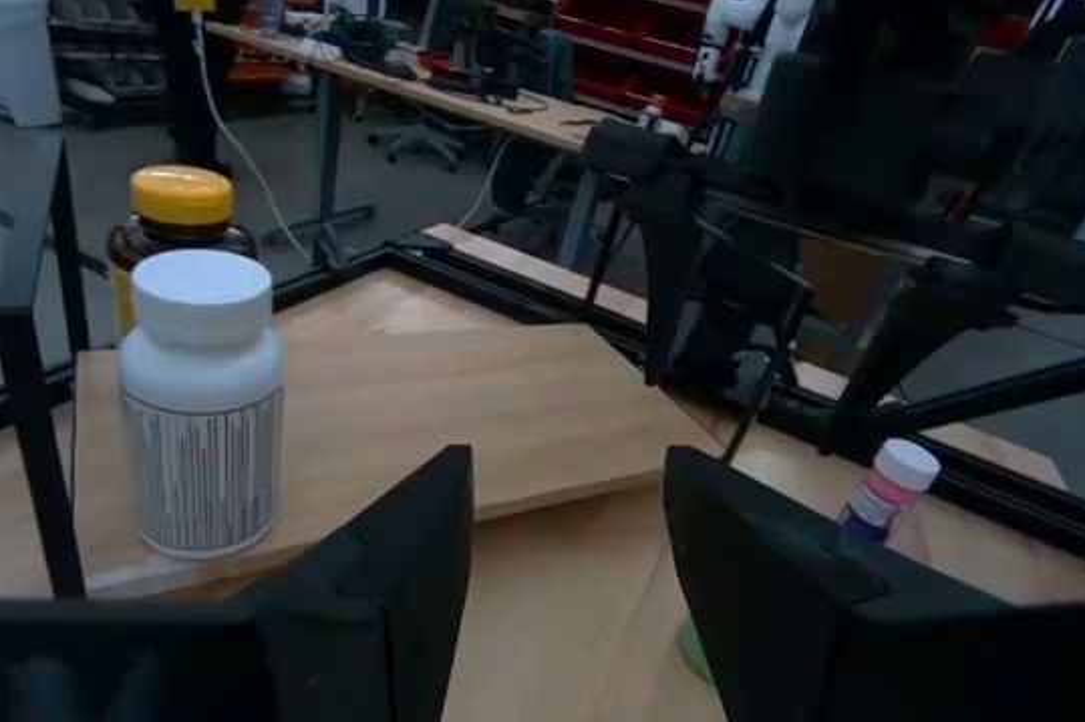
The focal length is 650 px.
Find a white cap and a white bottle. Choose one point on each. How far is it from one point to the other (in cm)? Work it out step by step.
White cap: at (202, 288), depth ≈ 24.6 cm
White bottle: at (202, 352), depth ≈ 24.9 cm
Gap in the image plane ≈ 2.4 cm
Depth gap = 24.9 − 24.6 = 0.3 cm
Distance = √(gap in the image plane² + depth gap²) = √(2.4² + 0.3²) = 2.4 cm
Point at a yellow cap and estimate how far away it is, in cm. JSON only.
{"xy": [180, 196], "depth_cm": 31.2}
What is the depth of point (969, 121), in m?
0.187
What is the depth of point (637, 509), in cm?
46.5
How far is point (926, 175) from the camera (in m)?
0.199
